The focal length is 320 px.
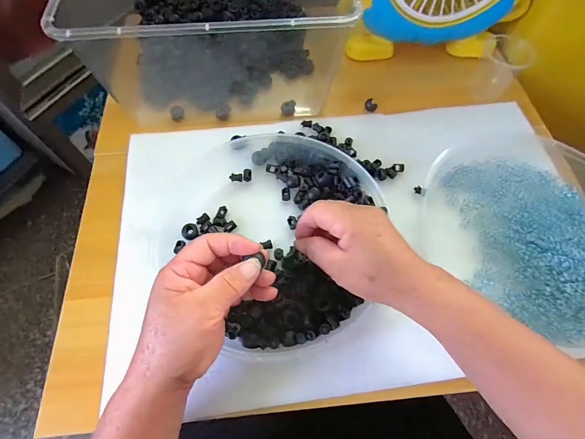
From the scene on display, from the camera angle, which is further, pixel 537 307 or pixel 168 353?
pixel 537 307

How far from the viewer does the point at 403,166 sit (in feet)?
1.287

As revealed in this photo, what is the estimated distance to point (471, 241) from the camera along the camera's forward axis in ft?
1.159

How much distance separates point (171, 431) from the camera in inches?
9.36

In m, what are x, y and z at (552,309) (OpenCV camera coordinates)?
(0.256, 0.089, 0.316)

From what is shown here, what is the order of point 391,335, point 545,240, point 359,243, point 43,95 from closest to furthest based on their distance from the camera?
1. point 359,243
2. point 391,335
3. point 545,240
4. point 43,95

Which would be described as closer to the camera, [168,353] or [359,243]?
[168,353]

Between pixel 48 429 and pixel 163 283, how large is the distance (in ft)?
0.672

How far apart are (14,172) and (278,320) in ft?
3.711

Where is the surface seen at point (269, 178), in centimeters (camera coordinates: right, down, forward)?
(-2.8, -4.9, 38.7)

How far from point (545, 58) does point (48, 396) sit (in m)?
1.464

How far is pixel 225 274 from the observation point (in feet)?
0.752

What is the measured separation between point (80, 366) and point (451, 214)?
427mm

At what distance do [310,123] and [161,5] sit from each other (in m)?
0.346

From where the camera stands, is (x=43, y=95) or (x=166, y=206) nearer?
(x=166, y=206)

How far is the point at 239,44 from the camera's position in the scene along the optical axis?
472mm

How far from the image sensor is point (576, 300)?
0.318 meters

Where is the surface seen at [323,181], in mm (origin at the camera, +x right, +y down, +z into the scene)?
(35, -43, 359)

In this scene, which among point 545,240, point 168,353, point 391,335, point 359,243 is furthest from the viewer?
point 545,240

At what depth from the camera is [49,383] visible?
0.299m

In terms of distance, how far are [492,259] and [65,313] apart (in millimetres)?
448

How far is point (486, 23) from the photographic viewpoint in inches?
19.35

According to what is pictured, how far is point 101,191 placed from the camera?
0.396 m
